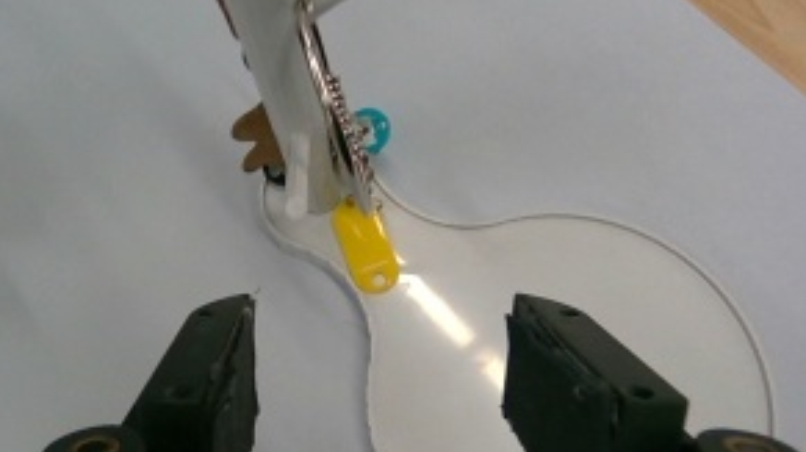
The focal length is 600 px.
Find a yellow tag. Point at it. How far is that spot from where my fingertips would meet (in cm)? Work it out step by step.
Where the fingertips would meet: at (379, 342), depth ≈ 11.2 cm
Yellow tag: at (369, 259), depth ≈ 27.1 cm
Forward = object depth - fingertip depth = 27.1 - 11.2 = 15.9 cm
Right of the fingertips ≈ 0.8 cm
Down from the fingertips ≈ -2.8 cm
Distance = sqrt(forward^2 + right^2 + down^2) = sqrt(15.9^2 + 0.8^2 + (-2.8)^2) = 16.2 cm
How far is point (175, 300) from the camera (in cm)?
30.0
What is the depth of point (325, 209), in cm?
28.2
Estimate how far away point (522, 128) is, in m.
0.299
